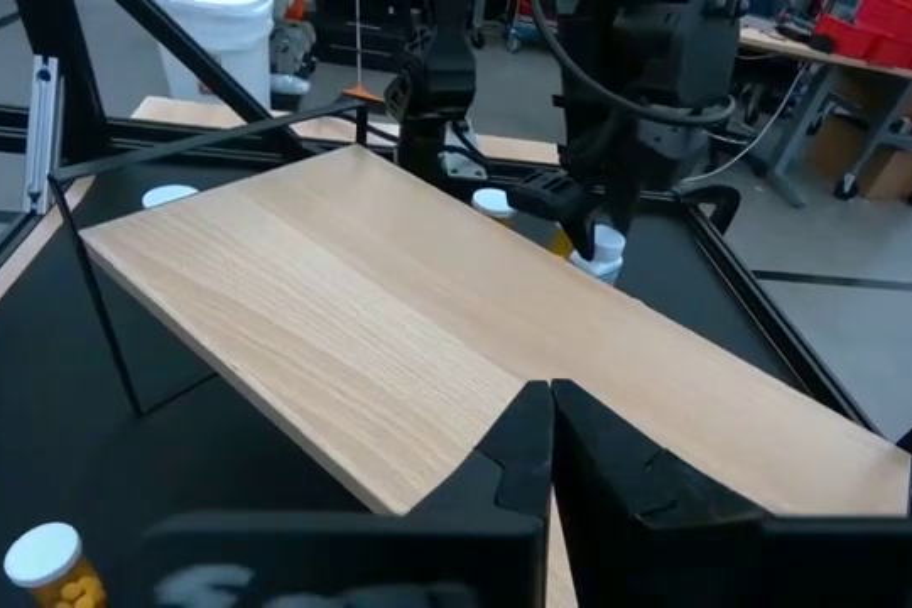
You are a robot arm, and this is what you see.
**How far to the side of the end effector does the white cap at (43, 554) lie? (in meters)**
0.212m to the left

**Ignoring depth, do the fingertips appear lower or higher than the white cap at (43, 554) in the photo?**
Higher

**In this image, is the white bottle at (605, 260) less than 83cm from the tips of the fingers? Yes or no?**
Yes

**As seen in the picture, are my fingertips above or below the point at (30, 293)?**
Below

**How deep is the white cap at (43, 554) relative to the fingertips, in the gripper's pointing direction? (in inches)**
3.6in

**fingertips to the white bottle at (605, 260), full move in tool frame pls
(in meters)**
0.092m to the right; 0.083m down; 0.395m forward

